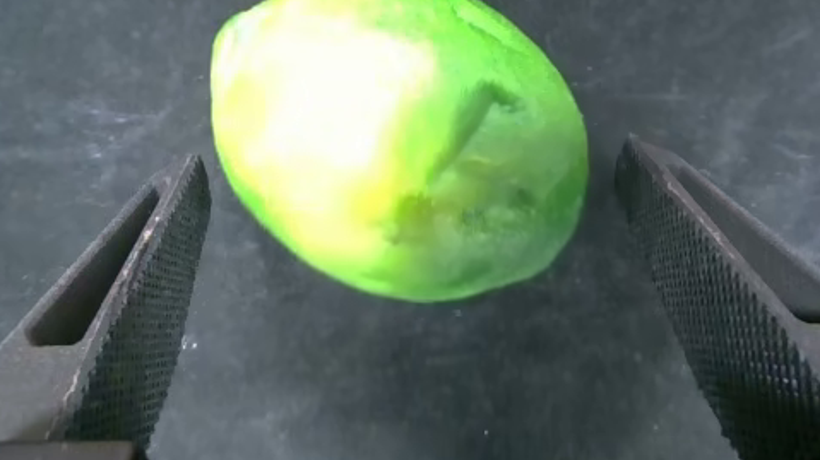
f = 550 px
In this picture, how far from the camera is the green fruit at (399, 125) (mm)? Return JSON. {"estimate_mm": 86}
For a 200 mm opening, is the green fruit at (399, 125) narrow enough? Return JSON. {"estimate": true}
